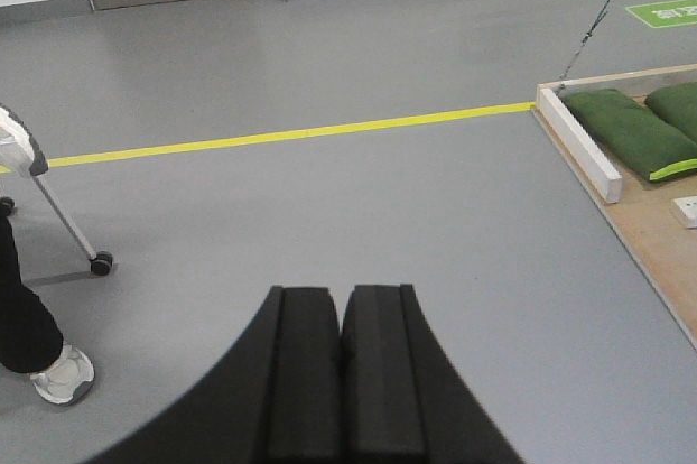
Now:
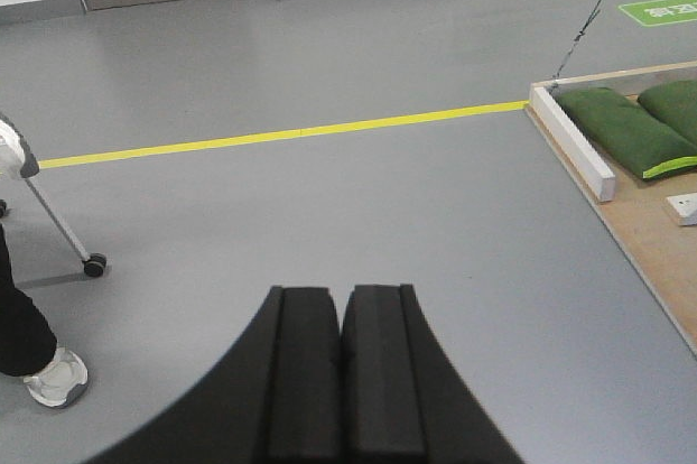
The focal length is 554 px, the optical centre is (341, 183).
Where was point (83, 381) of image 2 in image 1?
[89, 379]
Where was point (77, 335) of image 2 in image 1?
[84, 333]
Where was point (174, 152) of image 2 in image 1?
[180, 152]
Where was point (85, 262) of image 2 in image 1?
[92, 261]
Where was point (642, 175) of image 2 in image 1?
[649, 177]
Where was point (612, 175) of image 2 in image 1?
[619, 177]
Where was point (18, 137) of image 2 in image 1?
[27, 135]
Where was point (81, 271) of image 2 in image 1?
[88, 270]
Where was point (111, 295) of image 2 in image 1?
[117, 293]
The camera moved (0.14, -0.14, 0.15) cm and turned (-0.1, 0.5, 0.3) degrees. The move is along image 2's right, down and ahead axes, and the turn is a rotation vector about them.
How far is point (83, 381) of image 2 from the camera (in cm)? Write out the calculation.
Same point in image 1: (89, 379)
Lens distortion: small
Corrected for the turn = (89, 379) rotated by (0.1, -0.5, -0.3) degrees = (84, 380)
Parallax in x = 84 - 83 = 1 px, too small to triangulate
Depth by eye ≈ 117.0 cm
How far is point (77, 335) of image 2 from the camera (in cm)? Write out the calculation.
Same point in image 1: (84, 333)
Lens distortion: small
Corrected for the turn = (84, 333) rotated by (0.1, -0.5, -0.3) degrees = (79, 334)
Parallax in x = 79 - 77 = 2 px, too small to triangulate
Depth by eye ≈ 131.8 cm
